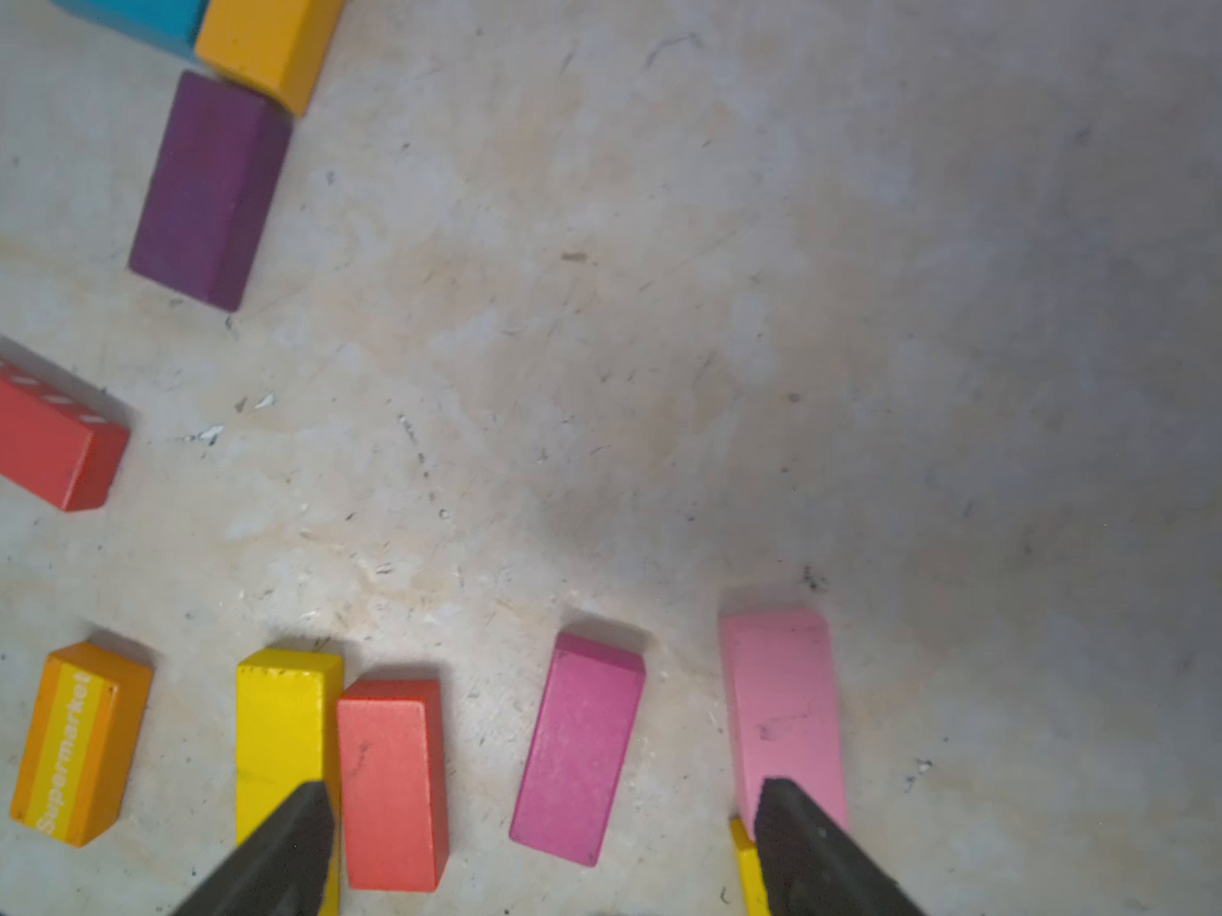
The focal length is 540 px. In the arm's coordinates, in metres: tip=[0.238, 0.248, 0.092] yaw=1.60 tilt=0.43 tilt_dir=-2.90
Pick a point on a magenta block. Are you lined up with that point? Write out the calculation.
Magenta block: at (577, 747)
Where the gripper would land: (575, 649)
Error right in the picture ≈ 0.001 m
Error up in the picture ≈ -0.027 m
Picture right, in the arm's axes = (cos(yaw), sin(yaw)) = (cos(1.60), sin(1.60)) = (-0.029, 1.000)
Picture up, in the arm's axes = (-sin(yaw), cos(yaw)) = (-1.000, -0.029)
Move = error right × picture right + error up × picture up = 0.001 × (-0.029, 1.000) + (-0.027) × (-1.000, -0.029) = (0.027, 0.002) m
Goal = tip + move = (0.238, 0.248) + (0.027, 0.002) = (0.265, 0.250) m
Distance to move = √(0.027² + 0.002²) = 0.027 m
Lined up (within 0.02 m)? 0.027 ≥ 0.02, so no
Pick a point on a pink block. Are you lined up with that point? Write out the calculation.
Pink block: at (781, 707)
Where the gripper would land: (575, 649)
Error right in the picture ≈ 0.060 m
Error up in the picture ≈ -0.013 m
Picture right, in the arm's axes = (cos(yaw), sin(yaw)) = (cos(1.60), sin(1.60)) = (-0.029, 1.000)
Picture up, in the arm's axes = (-sin(yaw), cos(yaw)) = (-1.000, -0.029)
Move = error right × picture right + error up × picture up = 0.060 × (-0.029, 1.000) + (-0.013) × (-1.000, -0.029) = (0.011, 0.060) m
Goal = tip + move = (0.238, 0.248) + (0.011, 0.060) = (0.249, 0.308) m
Distance to move = √(0.011² + 0.060²) = 0.061 m
Lined up (within 0.02 m)? 0.061 ≥ 0.02, so no
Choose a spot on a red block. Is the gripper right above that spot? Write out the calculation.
Red block: at (390, 784)
Where the gripper would land: (575, 649)
Error right in the picture ≈ -0.057 m
Error up in the picture ≈ -0.042 m
Picture right, in the arm's axes = (cos(yaw), sin(yaw)) = (cos(1.60), sin(1.60)) = (-0.029, 1.000)
Picture up, in the arm's axes = (-sin(yaw), cos(yaw)) = (-1.000, -0.029)
Move = error right × picture right + error up × picture up = -0.057 × (-0.029, 1.000) + (-0.042) × (-1.000, -0.029) = (0.044, -0.056) m
Goal = tip + move = (0.238, 0.248) + (0.044, -0.056) = (0.282, 0.192) m
Distance to move = √(0.044² + (-0.056)²) = 0.071 m
Lined up (within 0.02 m)? 0.071 ≥ 0.02, so no
